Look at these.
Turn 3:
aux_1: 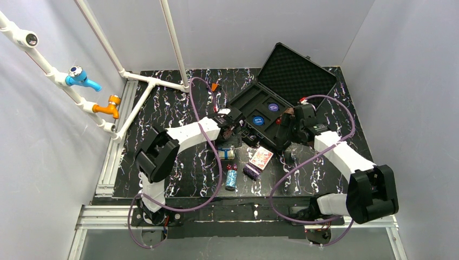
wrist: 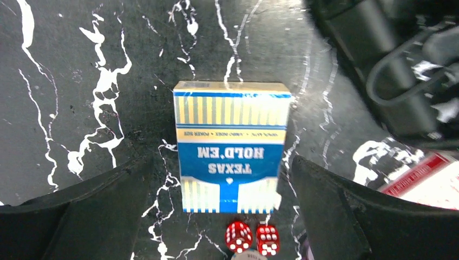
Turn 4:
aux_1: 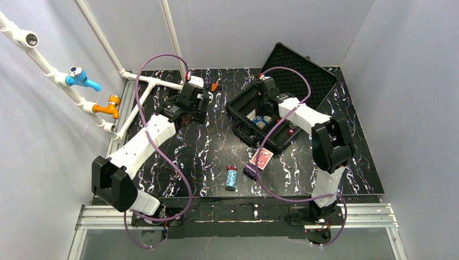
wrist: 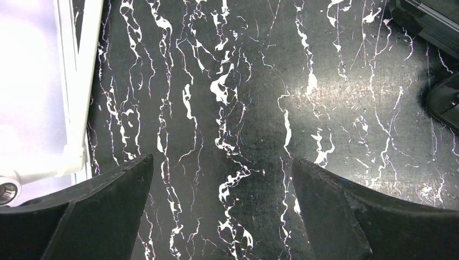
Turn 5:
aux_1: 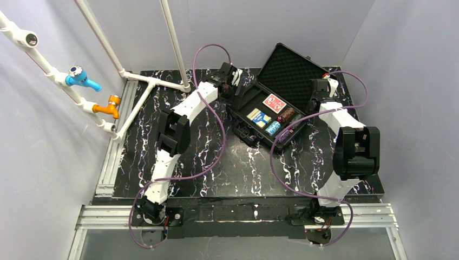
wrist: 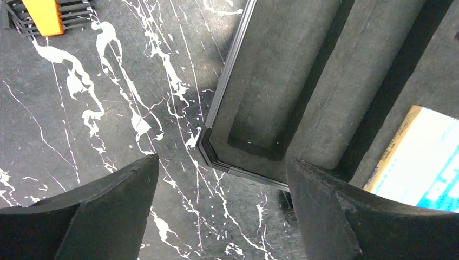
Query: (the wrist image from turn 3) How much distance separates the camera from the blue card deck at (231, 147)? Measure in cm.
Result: 14.3 centimetres
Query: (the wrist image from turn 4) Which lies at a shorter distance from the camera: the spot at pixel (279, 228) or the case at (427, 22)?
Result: the case at (427, 22)
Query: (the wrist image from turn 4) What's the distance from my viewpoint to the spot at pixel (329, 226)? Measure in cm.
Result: 9.6 centimetres
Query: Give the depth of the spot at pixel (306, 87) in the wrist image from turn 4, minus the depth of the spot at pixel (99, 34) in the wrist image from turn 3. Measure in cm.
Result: 17.0 centimetres
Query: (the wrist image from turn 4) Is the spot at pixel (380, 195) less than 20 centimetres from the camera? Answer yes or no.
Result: yes
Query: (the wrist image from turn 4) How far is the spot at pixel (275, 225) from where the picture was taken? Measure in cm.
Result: 32.4 centimetres
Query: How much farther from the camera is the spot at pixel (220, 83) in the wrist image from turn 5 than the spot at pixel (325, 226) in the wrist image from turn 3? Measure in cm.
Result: 4.3 centimetres
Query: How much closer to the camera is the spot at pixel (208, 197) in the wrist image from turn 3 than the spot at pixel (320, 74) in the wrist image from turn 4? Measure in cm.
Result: 13.6 centimetres
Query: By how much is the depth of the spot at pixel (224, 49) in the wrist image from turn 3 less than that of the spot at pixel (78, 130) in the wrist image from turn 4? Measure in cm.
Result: 26.5 centimetres
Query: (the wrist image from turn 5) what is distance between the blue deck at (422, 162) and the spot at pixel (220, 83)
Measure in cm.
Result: 13.8 centimetres
